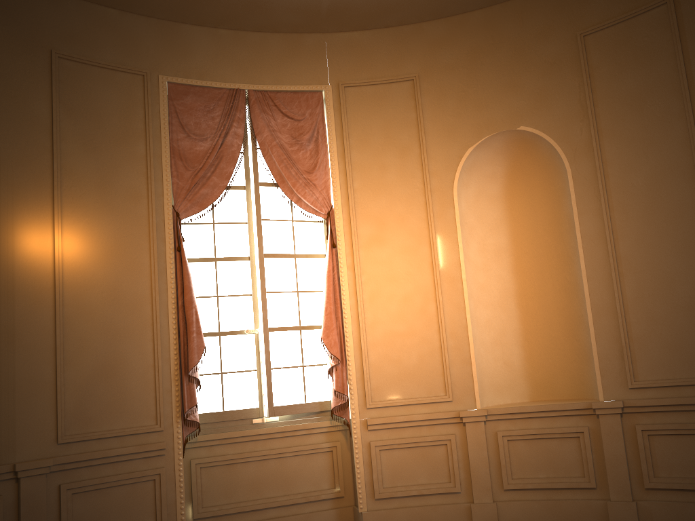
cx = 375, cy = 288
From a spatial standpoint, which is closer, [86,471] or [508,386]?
[86,471]

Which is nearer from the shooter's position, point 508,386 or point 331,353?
point 331,353

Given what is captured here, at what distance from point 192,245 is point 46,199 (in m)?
1.14

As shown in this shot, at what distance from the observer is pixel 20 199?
13.4 feet

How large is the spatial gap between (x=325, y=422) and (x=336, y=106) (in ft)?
8.93

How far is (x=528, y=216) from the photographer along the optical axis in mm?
5311

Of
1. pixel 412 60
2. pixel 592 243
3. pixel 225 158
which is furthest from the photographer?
pixel 412 60

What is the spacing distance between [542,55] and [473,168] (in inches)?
41.5

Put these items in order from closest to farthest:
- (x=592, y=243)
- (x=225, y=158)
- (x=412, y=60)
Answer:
(x=592, y=243)
(x=225, y=158)
(x=412, y=60)

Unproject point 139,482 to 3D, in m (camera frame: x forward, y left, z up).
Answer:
(4.28, 1.68, -1.38)

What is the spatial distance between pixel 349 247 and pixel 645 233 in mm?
2294

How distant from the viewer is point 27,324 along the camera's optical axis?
399 cm

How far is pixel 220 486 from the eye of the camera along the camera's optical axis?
187 inches

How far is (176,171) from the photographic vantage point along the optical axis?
4.78m

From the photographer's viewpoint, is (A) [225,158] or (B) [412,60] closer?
(A) [225,158]

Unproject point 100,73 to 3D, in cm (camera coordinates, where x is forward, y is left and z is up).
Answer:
(460, 210, 164)

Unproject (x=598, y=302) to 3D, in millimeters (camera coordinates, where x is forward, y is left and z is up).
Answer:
(4585, -1699, -106)

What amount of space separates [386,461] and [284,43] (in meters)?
3.67

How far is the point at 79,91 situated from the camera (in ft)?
14.7

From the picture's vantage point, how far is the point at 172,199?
196 inches

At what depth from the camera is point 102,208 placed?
4439 millimetres

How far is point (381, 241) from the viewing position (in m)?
5.09

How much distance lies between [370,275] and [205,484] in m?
2.11
